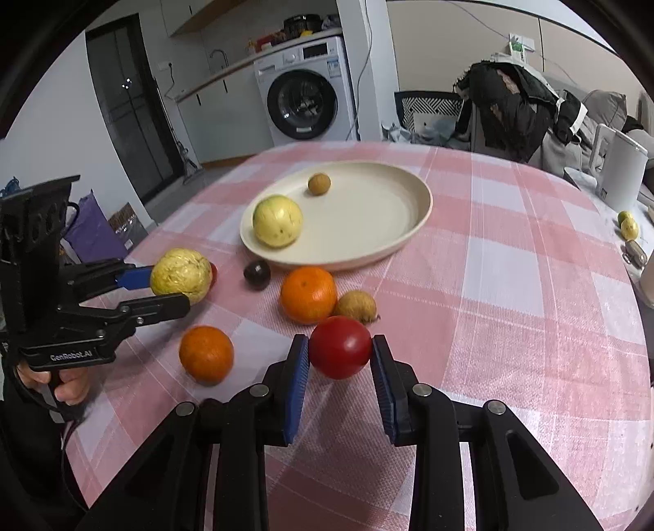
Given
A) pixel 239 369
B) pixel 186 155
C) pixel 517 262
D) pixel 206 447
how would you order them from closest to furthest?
1. pixel 206 447
2. pixel 239 369
3. pixel 517 262
4. pixel 186 155

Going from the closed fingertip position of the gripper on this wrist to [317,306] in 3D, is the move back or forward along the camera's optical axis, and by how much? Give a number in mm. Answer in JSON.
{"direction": "forward", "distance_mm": 29}

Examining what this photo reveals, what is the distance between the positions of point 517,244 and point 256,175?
0.423 meters

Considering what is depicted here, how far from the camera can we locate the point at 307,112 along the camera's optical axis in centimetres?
137.6

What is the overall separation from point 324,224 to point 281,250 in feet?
0.175

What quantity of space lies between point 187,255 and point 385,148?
1.254ft

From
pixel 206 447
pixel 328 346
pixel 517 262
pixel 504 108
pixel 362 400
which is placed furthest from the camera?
pixel 504 108

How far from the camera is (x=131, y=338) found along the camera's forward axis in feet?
0.640

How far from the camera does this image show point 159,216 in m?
1.643

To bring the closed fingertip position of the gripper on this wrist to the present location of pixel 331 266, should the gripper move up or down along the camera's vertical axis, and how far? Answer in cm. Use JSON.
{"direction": "up", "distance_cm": 4.9}

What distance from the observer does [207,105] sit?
1.480m

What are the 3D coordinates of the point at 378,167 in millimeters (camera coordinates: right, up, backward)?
(50, 144, -286)

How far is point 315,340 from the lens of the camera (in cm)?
11.3

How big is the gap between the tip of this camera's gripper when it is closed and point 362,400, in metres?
0.034

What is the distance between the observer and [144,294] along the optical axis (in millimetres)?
242

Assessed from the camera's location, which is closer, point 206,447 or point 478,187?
point 206,447

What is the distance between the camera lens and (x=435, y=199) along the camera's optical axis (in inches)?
10.27

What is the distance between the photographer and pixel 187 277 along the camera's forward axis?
16.0 cm

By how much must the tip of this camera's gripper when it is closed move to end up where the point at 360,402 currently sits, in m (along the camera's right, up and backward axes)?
(0.012, -0.033, -0.005)

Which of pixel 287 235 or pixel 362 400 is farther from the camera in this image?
pixel 287 235

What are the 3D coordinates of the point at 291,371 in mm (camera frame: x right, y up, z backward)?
(-17, -32, -86)

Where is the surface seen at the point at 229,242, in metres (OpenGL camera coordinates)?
(-0.128, 0.049, -0.273)

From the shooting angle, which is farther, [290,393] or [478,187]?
[478,187]

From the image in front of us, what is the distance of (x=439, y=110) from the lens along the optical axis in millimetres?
1305

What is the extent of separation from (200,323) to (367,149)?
1.299 ft

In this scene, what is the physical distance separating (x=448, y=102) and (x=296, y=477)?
1.894m

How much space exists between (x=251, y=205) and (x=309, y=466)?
26.3 cm
